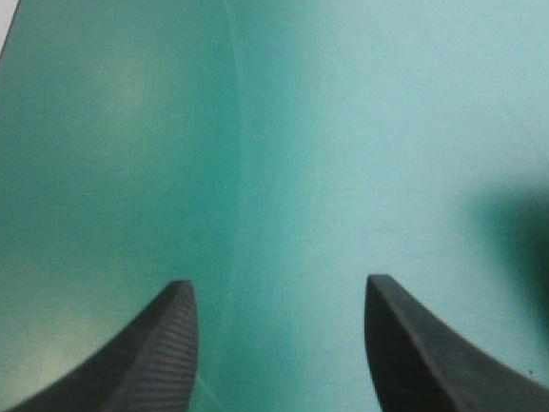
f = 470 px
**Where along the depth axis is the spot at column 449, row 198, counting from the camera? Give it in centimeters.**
32.1 centimeters

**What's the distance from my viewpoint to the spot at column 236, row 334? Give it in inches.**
11.8 inches

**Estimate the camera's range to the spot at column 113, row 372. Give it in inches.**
3.1 inches

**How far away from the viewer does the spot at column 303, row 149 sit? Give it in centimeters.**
33.2 centimeters

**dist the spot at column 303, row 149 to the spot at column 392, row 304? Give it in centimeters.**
24.1 centimeters

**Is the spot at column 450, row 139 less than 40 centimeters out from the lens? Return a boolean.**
true

